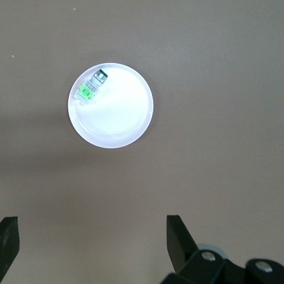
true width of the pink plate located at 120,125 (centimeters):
18.5
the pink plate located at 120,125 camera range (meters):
0.566
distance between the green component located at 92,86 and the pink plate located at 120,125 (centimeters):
10.9
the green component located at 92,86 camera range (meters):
0.525
